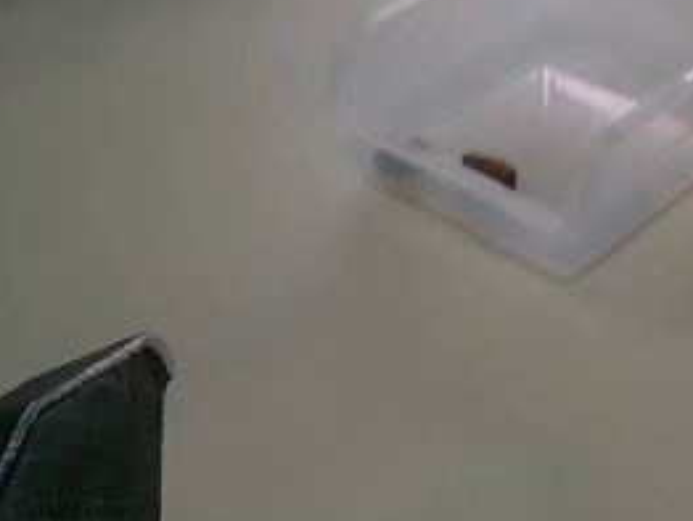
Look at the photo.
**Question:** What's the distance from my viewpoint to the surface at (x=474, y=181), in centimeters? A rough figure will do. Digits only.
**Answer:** 29

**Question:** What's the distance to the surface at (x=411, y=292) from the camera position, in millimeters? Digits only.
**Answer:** 268

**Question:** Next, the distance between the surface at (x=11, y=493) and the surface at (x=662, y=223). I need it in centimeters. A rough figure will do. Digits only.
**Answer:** 24

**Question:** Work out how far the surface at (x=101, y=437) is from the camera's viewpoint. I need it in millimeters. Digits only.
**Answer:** 87

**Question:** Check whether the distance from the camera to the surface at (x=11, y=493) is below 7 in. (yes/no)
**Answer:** Yes

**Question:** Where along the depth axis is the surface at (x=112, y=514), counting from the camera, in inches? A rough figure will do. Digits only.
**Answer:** 3

